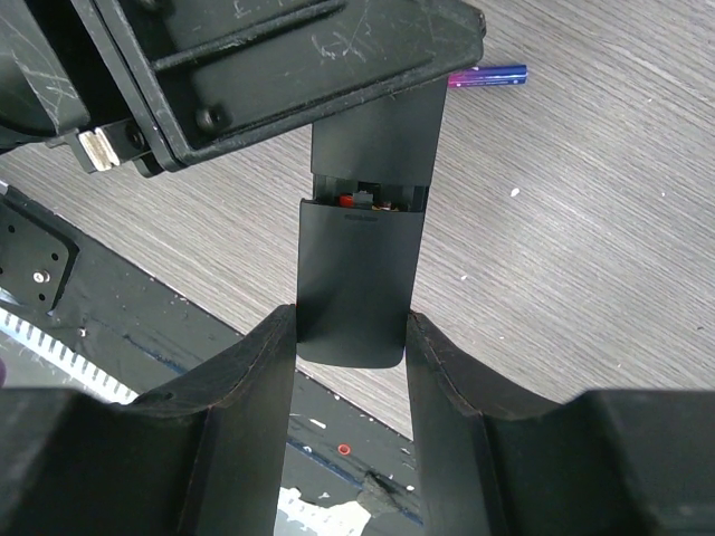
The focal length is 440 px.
- the spot at pixel [64, 47] depth: 97 mm
- measured depth of the spot at pixel [115, 383]: 363 mm
- the spot at pixel [622, 344] to the spot at pixel [120, 75] depth separation: 176 mm
- the spot at pixel [115, 383] → the spot at pixel [369, 91] length: 355 mm
- the spot at pixel [652, 193] camera depth: 249 mm
- dist the spot at pixel [622, 344] to the spot at pixel [64, 47]: 312 mm
- the spot at pixel [369, 91] distance from lens: 111 mm
